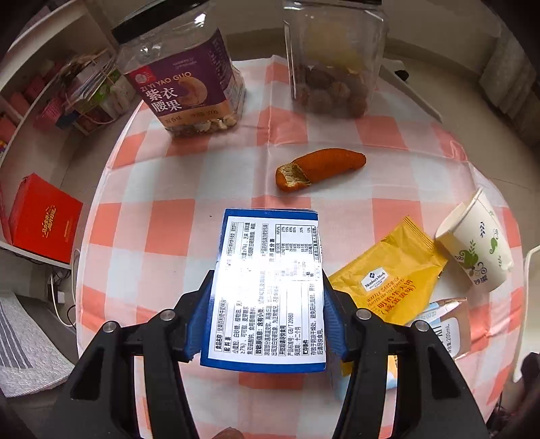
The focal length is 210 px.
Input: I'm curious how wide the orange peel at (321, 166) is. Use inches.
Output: 1.0 inches.
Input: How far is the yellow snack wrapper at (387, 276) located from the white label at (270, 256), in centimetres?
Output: 10.0 centimetres.
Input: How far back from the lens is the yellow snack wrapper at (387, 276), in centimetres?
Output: 13.7 centimetres.
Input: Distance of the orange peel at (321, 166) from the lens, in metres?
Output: 0.166 metres.
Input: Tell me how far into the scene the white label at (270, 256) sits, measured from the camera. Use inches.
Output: 4.3 inches.
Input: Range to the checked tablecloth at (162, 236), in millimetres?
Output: 189 millimetres.
